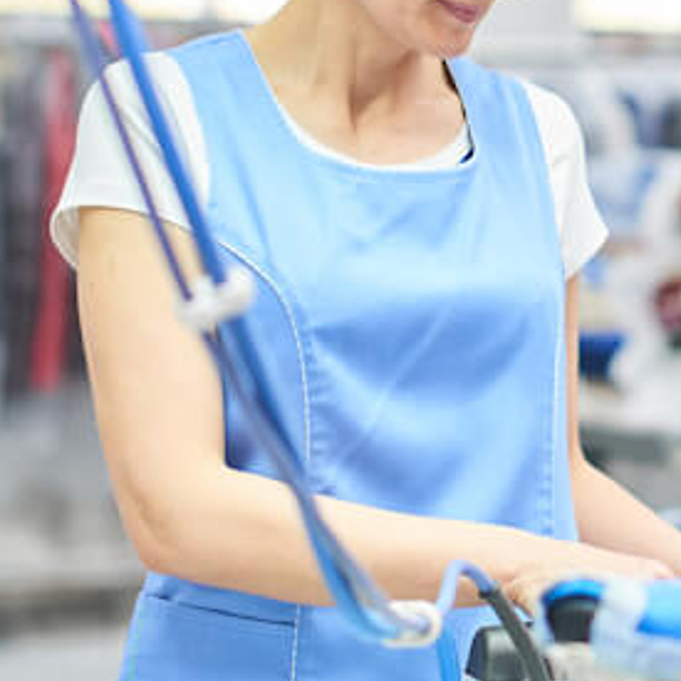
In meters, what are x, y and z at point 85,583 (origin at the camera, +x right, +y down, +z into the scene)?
(-0.68, 0.64, 5.94)

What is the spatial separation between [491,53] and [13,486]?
1.69 meters

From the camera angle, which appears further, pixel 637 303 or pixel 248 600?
pixel 637 303

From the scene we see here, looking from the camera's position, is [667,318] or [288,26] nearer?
[288,26]

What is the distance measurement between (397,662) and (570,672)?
14.5 inches

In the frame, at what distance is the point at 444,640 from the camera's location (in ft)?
4.29

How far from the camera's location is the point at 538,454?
148 cm

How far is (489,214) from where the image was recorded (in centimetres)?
147

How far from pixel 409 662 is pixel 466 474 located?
0.41 feet

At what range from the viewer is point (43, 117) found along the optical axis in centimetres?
541

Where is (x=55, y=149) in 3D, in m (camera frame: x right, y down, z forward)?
(-0.70, -0.47, 5.41)

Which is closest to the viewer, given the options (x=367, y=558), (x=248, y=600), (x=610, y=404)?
(x=367, y=558)

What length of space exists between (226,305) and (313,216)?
0.47 metres

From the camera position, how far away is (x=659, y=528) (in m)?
1.54

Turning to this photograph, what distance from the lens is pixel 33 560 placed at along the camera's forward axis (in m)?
6.04

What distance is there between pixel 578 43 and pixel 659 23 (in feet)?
32.2

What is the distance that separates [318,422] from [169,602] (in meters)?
0.16

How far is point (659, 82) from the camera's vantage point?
5.28 metres

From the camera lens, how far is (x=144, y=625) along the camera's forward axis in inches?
57.5

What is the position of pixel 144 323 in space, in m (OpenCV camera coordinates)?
(-0.11, -0.01, 1.30)

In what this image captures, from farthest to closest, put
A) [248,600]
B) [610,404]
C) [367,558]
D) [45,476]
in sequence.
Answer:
[45,476]
[610,404]
[248,600]
[367,558]

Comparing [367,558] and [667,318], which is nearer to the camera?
[367,558]

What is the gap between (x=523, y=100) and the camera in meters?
1.58
